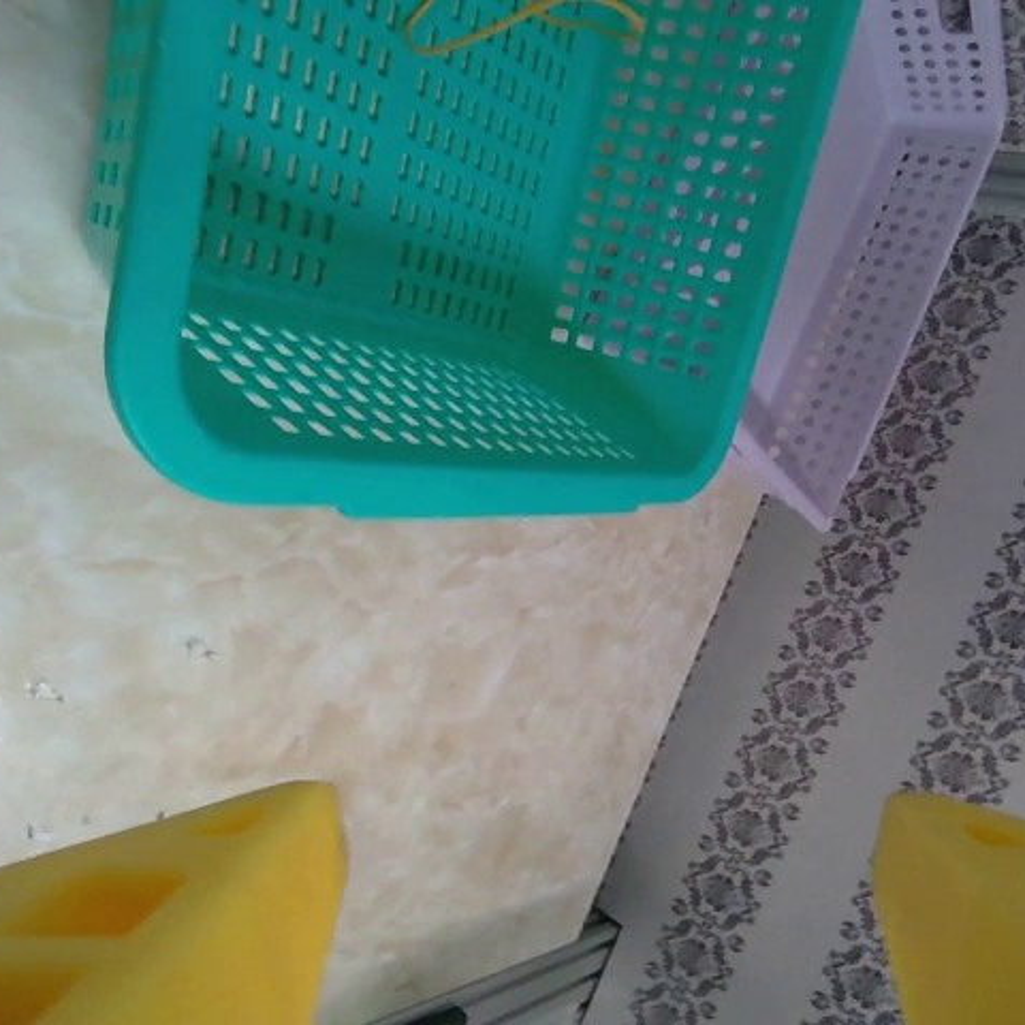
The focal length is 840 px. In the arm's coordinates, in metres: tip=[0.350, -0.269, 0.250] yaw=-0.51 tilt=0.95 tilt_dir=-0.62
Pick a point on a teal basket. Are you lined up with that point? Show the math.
Teal basket: at (468, 282)
Spot straight below the gripper: left of the image
Gap right in the image ≈ 0.205 m
Gap up in the image ≈ -0.020 m
Image right, in the arm's axes = (cos(yaw), sin(yaw)) = (cos(-0.51), sin(-0.51)) = (0.873, -0.488)
Image up, in the arm's axes = (-sin(yaw), cos(yaw)) = (0.488, 0.873)
Move = gap right × image right + gap up × image up = 0.205 × (0.873, -0.488) + (-0.020) × (0.488, 0.873) = (0.169, -0.117) m
Target = tip + move = (0.350, -0.269) + (0.169, -0.117) = (0.519, -0.386) m
Length of the move = √(0.169² + (-0.117)²) = 0.206 m
Lined up (within 0.02 m)? 0.206 ≥ 0.02, so no
